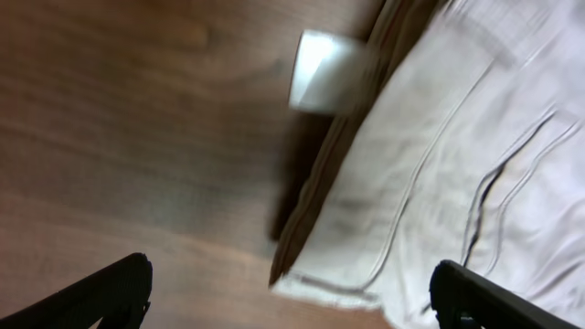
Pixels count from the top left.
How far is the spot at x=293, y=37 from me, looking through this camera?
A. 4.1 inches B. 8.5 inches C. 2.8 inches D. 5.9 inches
D

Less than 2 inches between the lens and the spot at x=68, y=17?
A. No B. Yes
A

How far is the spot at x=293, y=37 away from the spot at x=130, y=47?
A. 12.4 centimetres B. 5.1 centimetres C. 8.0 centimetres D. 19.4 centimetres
C

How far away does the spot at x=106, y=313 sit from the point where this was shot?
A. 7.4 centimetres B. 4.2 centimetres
A

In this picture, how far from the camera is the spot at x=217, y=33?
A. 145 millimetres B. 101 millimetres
A

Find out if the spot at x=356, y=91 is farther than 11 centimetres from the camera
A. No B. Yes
B

